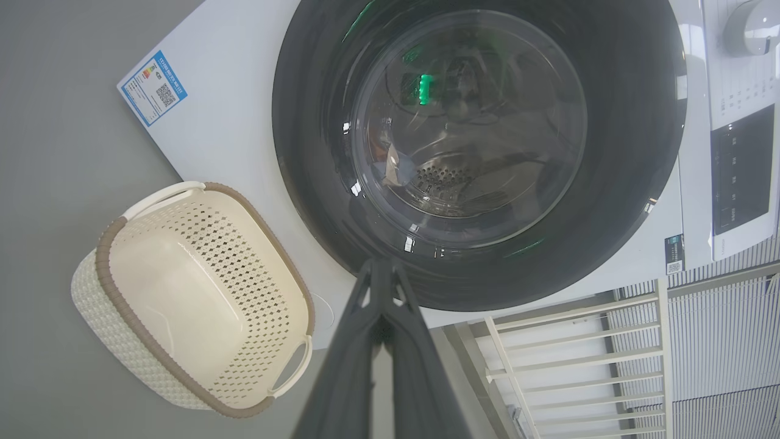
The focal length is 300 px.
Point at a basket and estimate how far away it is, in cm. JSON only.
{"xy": [193, 300], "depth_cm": 48.8}
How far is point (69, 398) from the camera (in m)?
0.311
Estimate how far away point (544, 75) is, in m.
0.353
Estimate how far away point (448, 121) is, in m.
0.413
